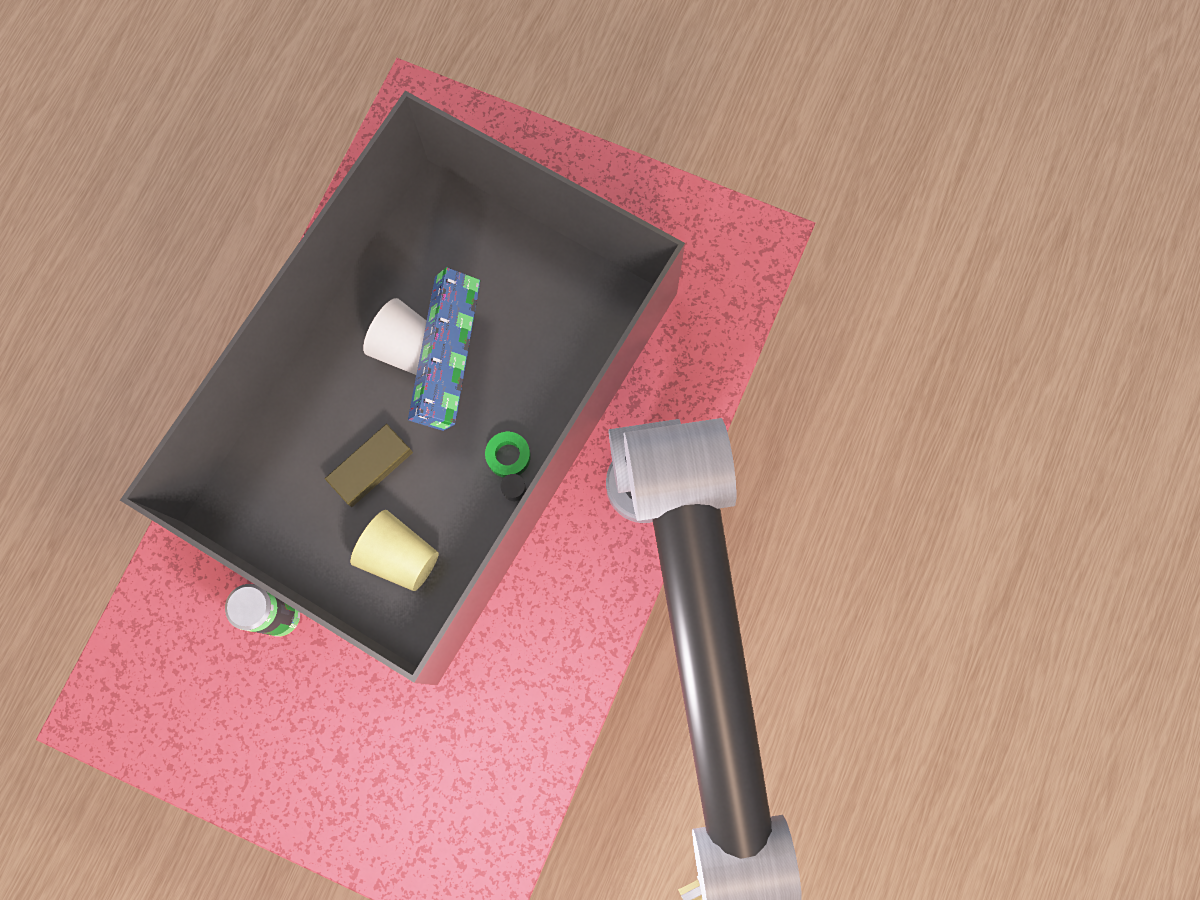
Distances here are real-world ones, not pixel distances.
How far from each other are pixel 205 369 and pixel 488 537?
0.971m

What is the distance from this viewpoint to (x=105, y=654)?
4.610 feet

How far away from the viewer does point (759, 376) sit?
83.60 inches

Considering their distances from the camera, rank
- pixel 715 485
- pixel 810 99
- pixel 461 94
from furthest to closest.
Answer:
1. pixel 810 99
2. pixel 461 94
3. pixel 715 485

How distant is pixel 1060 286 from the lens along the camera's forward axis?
2158 mm

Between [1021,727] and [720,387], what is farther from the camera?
[1021,727]

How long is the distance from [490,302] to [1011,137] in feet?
4.208

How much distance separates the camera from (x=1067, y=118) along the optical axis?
2.237m

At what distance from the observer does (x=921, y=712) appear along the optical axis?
198.3 cm

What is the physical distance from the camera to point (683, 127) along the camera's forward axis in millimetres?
2240

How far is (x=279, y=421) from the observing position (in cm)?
146.7

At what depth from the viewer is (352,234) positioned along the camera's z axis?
145.3 centimetres

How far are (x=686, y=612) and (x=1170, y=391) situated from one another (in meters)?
1.581

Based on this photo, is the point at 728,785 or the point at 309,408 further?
the point at 309,408

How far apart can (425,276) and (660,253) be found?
332 millimetres

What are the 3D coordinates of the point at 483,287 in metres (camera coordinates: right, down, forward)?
(-0.157, -0.219, 1.506)

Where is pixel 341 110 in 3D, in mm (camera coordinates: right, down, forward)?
(-521, -685, 2255)
